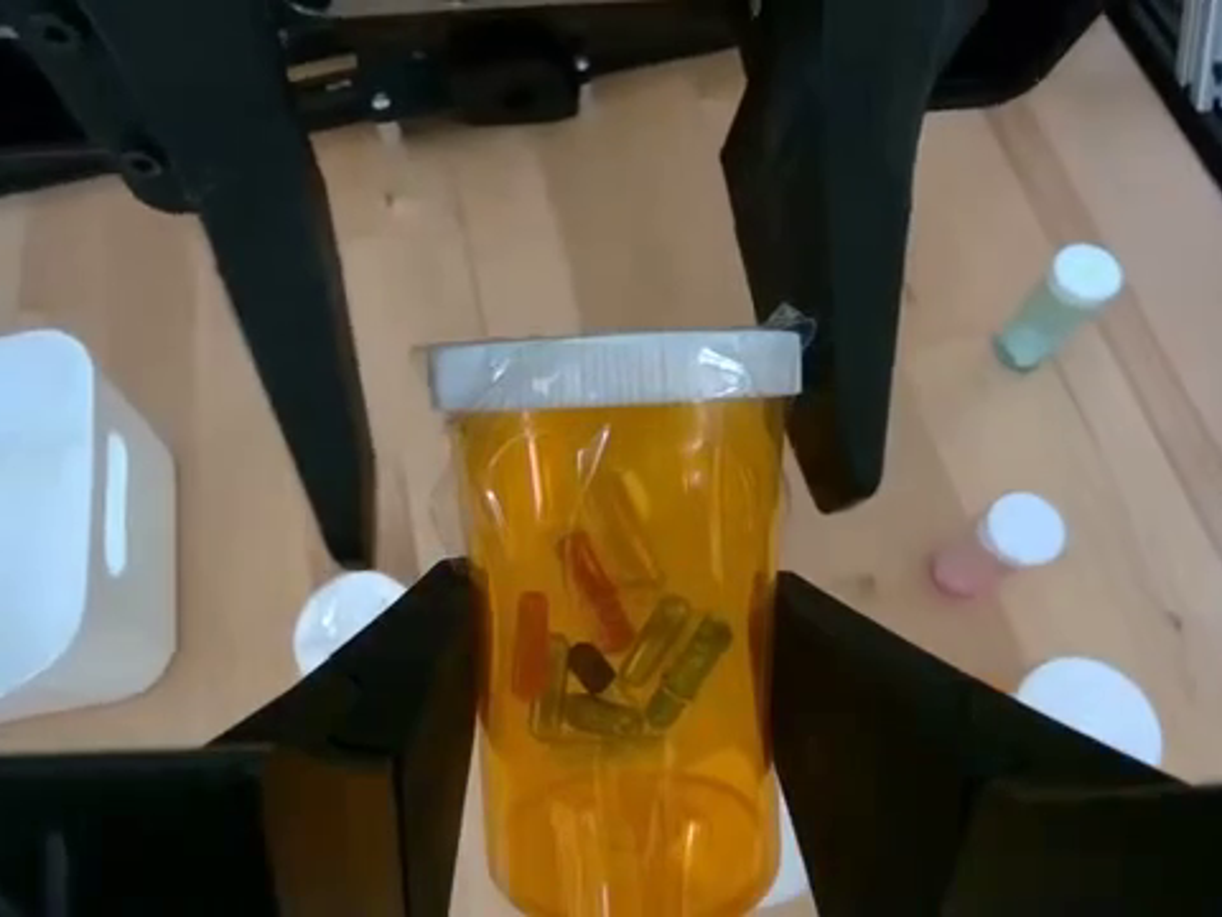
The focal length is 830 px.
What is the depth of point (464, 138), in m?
0.446
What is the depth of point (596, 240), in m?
0.416
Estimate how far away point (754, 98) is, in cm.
12.4
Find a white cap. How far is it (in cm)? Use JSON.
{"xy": [1022, 523], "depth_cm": 28.6}
